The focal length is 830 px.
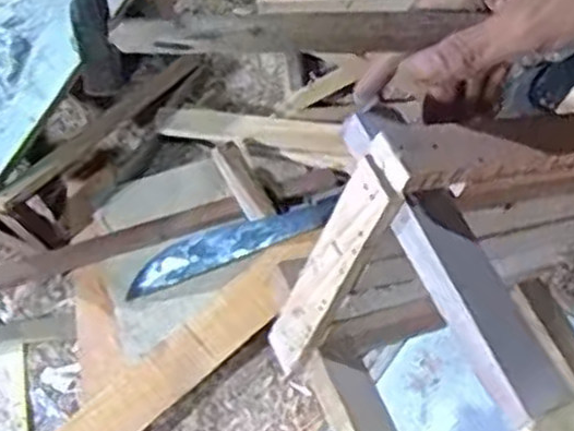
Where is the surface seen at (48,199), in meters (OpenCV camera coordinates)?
(-0.278, -0.021, 1.029)

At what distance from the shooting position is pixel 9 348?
958mm

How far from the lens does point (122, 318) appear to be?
930mm

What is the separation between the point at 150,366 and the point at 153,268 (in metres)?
0.113

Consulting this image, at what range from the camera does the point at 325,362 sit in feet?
1.544

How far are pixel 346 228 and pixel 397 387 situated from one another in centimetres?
23.5

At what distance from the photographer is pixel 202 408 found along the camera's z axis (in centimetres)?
91.6

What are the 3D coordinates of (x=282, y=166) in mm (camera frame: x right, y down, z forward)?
(-4, -60, 1009)

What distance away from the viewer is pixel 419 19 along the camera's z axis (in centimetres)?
38.8

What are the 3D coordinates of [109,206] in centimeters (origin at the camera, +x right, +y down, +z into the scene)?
(-19.9, -1.1, 98.4)

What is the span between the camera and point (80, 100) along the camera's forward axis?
42.04 inches

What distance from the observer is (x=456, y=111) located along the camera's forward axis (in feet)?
1.460

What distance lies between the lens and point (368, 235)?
0.392 m

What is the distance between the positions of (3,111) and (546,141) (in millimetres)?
610

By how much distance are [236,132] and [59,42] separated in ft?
0.720

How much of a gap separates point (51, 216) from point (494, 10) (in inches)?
29.71

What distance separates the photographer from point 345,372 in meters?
0.464
